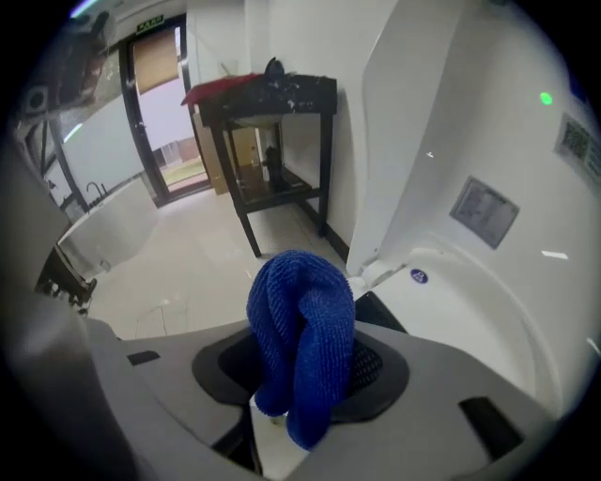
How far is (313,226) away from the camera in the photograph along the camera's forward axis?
3.460ft

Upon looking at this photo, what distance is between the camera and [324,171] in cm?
67.5

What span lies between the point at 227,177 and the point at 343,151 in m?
0.52

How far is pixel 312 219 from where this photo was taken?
110.4 centimetres

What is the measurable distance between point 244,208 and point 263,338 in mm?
636

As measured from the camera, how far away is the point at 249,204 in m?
0.62

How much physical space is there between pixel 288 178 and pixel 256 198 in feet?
0.91

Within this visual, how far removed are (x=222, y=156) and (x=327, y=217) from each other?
67.0cm

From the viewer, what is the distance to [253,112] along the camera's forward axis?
387mm

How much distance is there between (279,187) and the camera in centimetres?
72.9

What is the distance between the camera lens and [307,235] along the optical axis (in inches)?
39.01

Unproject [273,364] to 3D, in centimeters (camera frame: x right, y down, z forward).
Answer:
(-1.6, 7.4, 6.7)

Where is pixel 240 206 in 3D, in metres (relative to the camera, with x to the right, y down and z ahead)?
(-0.275, -0.151, 0.609)

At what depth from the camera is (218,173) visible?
1.62 metres
